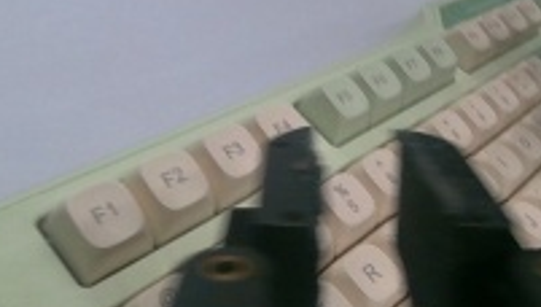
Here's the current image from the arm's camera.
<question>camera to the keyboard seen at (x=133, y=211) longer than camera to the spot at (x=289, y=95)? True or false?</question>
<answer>false</answer>
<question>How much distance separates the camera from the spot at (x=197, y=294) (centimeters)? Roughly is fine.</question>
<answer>7 centimeters</answer>
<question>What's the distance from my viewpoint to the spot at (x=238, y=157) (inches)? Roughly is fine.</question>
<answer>6 inches</answer>
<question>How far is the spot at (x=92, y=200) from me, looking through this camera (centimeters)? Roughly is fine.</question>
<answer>13 centimeters</answer>
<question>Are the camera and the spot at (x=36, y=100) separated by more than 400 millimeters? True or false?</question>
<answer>false</answer>
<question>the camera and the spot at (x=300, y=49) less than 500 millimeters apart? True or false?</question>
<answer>true</answer>
